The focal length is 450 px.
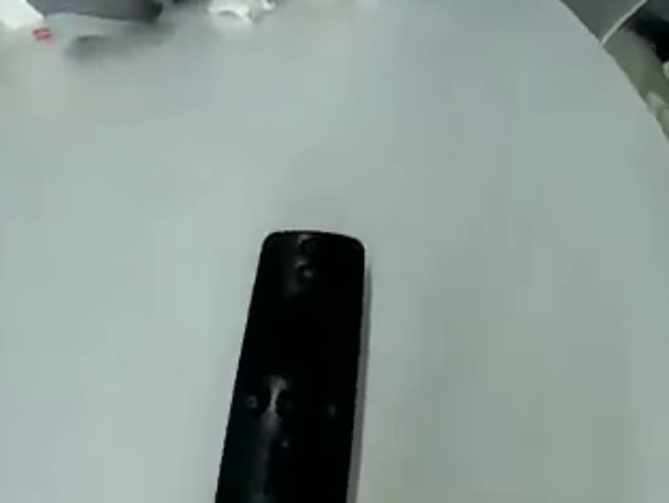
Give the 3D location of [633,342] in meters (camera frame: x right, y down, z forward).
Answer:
(0.144, 0.030, 0.179)

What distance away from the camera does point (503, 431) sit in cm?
14.5

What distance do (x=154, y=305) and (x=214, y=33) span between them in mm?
238

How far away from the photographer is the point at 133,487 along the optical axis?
119 millimetres

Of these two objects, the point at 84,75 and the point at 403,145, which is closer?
the point at 403,145

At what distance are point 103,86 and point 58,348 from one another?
0.630 feet

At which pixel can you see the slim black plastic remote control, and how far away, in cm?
(284,461), 10.8 cm

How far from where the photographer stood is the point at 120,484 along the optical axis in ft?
0.389

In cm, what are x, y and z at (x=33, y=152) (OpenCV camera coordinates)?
(-16.7, -7.0, 21.6)

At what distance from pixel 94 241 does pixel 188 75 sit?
0.457 ft

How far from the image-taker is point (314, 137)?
22.8cm

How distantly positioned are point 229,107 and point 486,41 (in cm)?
23.9

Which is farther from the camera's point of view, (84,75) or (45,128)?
(84,75)

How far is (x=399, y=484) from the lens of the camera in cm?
13.0

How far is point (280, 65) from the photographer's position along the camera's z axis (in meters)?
0.275

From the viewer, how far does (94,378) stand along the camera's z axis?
140mm

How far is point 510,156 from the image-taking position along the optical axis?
24.2 cm

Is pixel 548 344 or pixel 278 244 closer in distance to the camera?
pixel 278 244
